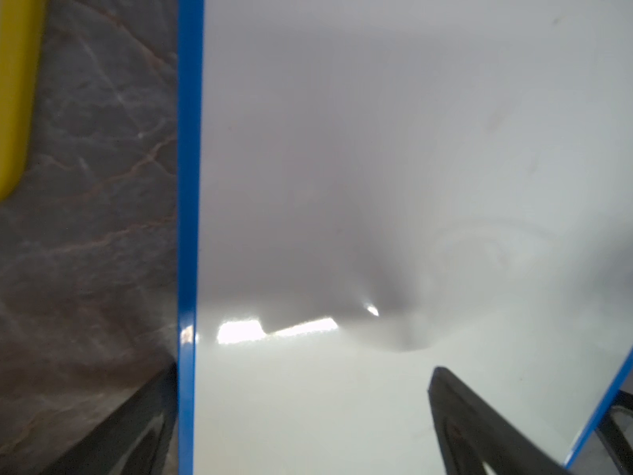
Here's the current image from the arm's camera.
Horizontal and vertical move so the jaws point at the blue-framed whiteboard located at x=366, y=165?
right 0.8 inches and up 2.7 inches
Approach-axis distance from fingertips to the blue-framed whiteboard located at x=366, y=165, please.
0.6 inches
